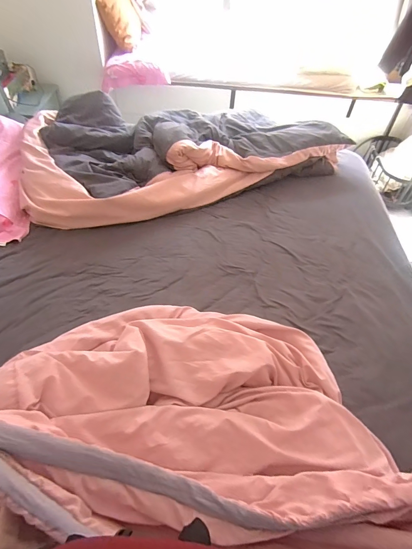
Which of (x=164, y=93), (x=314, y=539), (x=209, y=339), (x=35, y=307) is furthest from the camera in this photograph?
(x=164, y=93)

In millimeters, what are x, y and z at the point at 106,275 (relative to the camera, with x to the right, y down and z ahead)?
(-354, 2, 1177)

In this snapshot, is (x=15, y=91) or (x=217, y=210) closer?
(x=217, y=210)

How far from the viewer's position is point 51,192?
125.5 centimetres

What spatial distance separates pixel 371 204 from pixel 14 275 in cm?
145.5

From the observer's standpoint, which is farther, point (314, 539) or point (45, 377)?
point (45, 377)

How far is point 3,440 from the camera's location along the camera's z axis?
0.507 metres

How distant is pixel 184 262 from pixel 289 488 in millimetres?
774

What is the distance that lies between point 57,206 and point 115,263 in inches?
12.48

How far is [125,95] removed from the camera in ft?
7.343

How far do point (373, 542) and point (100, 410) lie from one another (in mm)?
559

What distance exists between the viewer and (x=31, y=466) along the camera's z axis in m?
0.538

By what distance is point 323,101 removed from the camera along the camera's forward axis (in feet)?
7.781

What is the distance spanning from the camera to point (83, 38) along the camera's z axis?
201.7cm

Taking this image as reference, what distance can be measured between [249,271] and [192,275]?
0.208 metres

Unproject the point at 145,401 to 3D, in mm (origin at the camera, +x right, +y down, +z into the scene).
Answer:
(-144, 303, 783)

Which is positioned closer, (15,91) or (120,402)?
(120,402)

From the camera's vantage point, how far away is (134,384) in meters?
0.756

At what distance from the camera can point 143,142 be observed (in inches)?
59.06

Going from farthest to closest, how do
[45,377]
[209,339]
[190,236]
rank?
1. [190,236]
2. [209,339]
3. [45,377]

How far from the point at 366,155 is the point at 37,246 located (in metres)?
2.289

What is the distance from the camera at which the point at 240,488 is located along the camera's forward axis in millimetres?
682

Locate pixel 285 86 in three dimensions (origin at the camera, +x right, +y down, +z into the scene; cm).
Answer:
(57.1, -135.0, 236.8)
